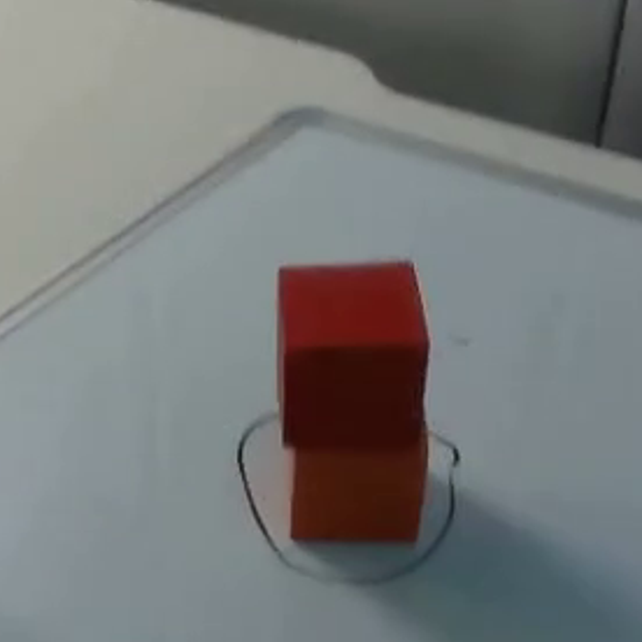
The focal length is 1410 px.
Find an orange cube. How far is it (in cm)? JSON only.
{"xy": [352, 496], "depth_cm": 52.7}
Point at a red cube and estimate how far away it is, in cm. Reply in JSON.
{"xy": [352, 331], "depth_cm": 48.4}
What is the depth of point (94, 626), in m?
0.524
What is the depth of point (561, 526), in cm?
54.9
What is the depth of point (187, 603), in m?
0.530
